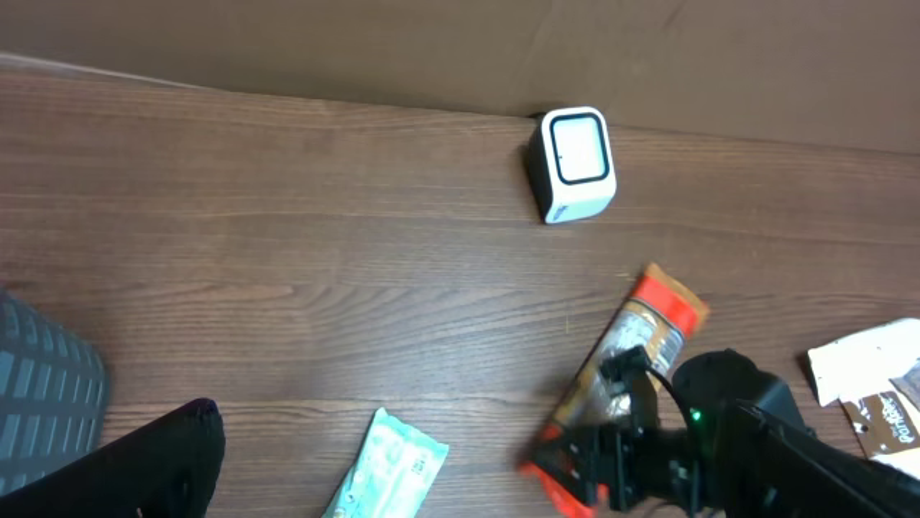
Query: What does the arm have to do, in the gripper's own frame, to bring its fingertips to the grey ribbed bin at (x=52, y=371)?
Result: left: 30.4cm, then down: 15.2cm, then forward: 19.9cm
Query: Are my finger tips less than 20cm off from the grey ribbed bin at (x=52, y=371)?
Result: no
